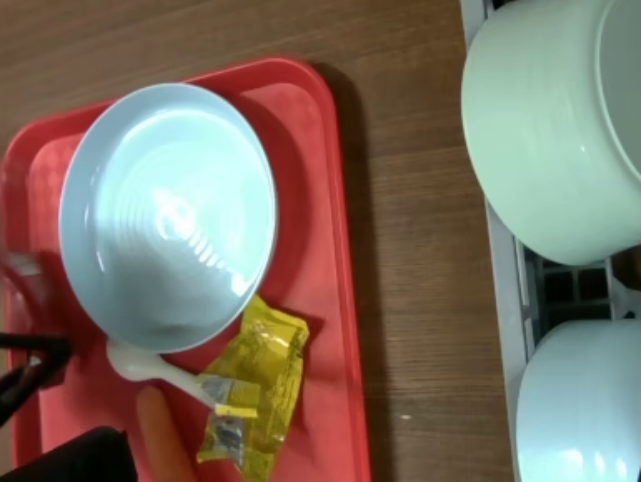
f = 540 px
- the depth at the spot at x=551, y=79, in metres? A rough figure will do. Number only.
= 0.17
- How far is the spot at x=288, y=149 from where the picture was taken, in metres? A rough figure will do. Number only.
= 0.37
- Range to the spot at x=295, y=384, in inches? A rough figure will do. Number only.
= 14
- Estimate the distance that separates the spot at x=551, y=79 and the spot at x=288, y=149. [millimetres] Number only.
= 214
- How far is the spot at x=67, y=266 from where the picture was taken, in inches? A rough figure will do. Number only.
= 17
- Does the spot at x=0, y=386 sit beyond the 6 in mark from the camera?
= Yes
